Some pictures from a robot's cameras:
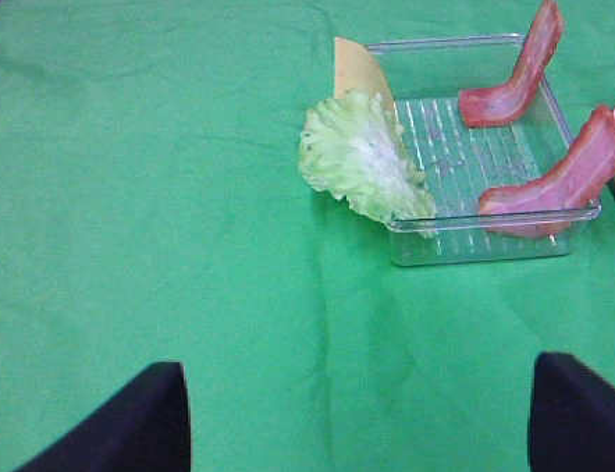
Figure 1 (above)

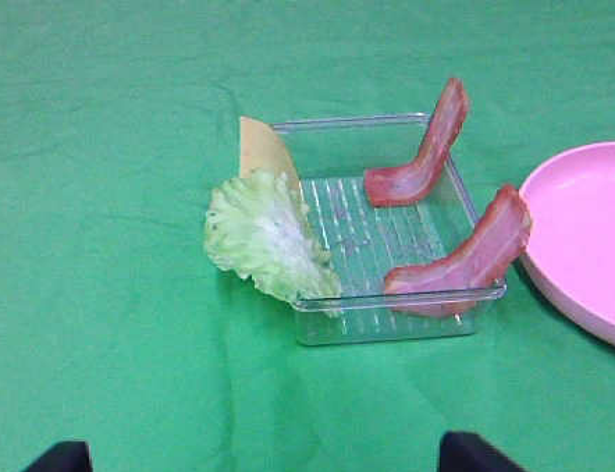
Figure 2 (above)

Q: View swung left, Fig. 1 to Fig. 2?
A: no
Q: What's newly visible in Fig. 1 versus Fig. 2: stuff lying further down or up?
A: down
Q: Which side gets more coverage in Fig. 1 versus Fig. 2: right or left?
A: left
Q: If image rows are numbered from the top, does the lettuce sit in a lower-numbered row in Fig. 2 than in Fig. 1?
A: no
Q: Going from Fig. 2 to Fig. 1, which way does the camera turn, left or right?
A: left
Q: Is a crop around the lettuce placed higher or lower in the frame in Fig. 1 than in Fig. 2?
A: higher
